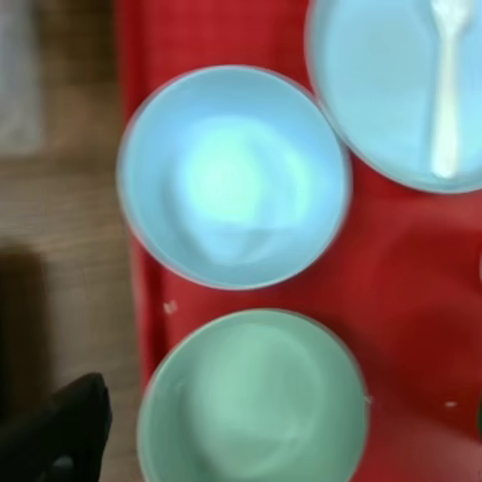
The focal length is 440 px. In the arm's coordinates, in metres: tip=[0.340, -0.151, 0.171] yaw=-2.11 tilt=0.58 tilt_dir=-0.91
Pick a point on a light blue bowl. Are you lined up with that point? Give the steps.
Light blue bowl: pixel (236, 168)
Going straight down, the gripper lands at: (232, 325)
Gap right in the image ≈ 0.002 m
Gap up in the image ≈ 0.096 m
Image right, in the arm's axes = (cos(yaw), sin(yaw)) = (cos(-2.11), sin(-2.11)) = (-0.513, -0.858)
Image up, in the arm's axes = (-sin(yaw), cos(yaw)) = (0.858, -0.513)
Move = gap right × image right + gap up × image up = 0.002 × (-0.513, -0.858) + 0.096 × (0.858, -0.513) = (0.081, -0.051) m
Goal = tip + move = (0.340, -0.151) + (0.081, -0.051) = (0.421, -0.202) m
Length of the move = √(0.081² + (-0.051)²) = 0.096 m
Lined up (within 0.02 m)? 0.096 ≥ 0.02, so no
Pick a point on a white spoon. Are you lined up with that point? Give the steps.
White spoon: pixel (450, 20)
Going straight down, the gripper lands at: (232, 325)
Gap right in the image ≈ 0.151 m
Gap up in the image ≈ 0.211 m
Image right, in the arm's axes = (cos(yaw), sin(yaw)) = (cos(-2.11), sin(-2.11)) = (-0.513, -0.858)
Image up, in the arm's axes = (-sin(yaw), cos(yaw)) = (0.858, -0.513)
Move = gap right × image right + gap up × image up = 0.151 × (-0.513, -0.858) + 0.211 × (0.858, -0.513) = (0.104, -0.238) m
Goal = tip + move = (0.340, -0.151) + (0.104, -0.238) = (0.444, -0.389) m
Length of the move = √(0.104² + (-0.238)²) = 0.260 m
Lined up (within 0.02 m)? 0.260 ≥ 0.02, so no
